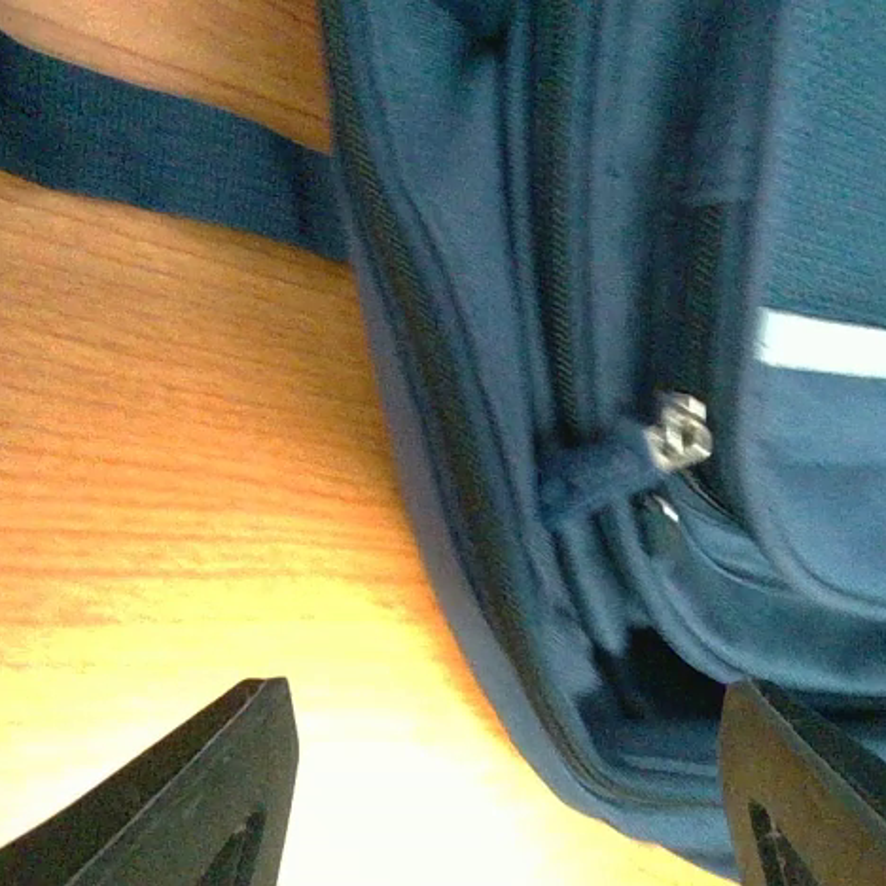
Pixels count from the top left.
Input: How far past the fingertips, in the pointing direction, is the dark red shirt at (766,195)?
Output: I can't spot any dark red shirt.
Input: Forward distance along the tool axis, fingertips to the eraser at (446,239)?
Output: I can't spot any eraser.
